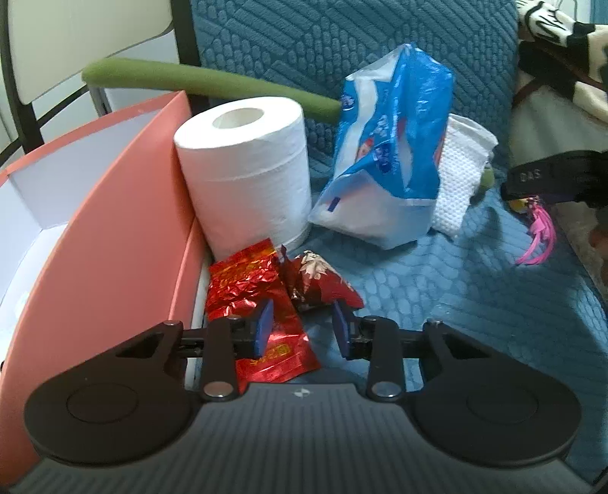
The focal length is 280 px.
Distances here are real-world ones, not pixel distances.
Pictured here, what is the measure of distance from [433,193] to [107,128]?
29.5 cm

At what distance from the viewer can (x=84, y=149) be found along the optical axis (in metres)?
0.23

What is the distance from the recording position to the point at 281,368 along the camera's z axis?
15.4 centimetres

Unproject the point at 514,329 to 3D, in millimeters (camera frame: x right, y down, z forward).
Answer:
(151, 65, 156)

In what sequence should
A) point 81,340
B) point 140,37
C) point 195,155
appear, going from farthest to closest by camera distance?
point 140,37
point 195,155
point 81,340

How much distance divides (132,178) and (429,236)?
221mm

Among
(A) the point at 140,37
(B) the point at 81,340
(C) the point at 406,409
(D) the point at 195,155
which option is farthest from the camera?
(A) the point at 140,37

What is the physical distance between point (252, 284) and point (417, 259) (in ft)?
0.41

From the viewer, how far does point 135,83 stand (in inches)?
7.77

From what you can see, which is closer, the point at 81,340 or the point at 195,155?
the point at 81,340

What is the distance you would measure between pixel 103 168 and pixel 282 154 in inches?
8.60

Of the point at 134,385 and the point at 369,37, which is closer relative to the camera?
the point at 134,385

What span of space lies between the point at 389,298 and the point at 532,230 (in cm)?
17.7

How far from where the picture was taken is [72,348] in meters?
0.07

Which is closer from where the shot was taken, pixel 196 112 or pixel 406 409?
pixel 406 409

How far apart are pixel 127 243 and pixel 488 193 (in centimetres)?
32.9

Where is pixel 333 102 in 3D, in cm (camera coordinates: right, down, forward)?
(2.5, -12.2, 23.4)

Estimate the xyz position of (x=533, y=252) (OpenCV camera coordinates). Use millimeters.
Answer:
(214, 13, 202)

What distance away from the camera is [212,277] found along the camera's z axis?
19.0 centimetres

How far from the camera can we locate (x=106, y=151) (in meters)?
0.23

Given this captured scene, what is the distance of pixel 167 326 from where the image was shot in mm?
90

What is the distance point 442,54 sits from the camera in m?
0.23

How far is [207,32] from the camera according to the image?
197 mm
